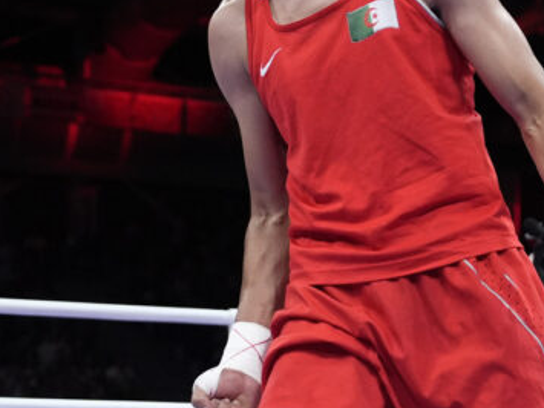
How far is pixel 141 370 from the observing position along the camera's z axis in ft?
41.9

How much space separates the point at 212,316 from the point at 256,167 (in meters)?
0.86

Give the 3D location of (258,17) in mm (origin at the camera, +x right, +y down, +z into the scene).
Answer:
(-18, -245, 1931)

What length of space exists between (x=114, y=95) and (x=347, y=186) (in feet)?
34.5

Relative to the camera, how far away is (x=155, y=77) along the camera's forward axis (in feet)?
41.8

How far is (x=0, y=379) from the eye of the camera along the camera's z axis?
11.6 m

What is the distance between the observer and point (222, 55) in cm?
200

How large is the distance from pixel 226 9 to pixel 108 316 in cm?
94

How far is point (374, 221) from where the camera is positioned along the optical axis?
1.80 metres

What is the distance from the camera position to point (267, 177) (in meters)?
2.02

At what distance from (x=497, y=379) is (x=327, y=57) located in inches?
17.6

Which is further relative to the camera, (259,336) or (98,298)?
(98,298)

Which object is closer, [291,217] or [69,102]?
[291,217]

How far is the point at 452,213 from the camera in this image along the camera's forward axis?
1.80 metres

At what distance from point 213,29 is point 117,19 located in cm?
993

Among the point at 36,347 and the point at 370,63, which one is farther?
the point at 36,347

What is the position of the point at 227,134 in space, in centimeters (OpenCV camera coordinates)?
(-39, -61, 1299)

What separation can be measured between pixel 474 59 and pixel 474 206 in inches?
7.1

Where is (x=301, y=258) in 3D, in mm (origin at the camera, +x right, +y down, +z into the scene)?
(37, 69, 1874)

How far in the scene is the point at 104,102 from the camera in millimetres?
12190

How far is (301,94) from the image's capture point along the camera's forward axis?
185 cm
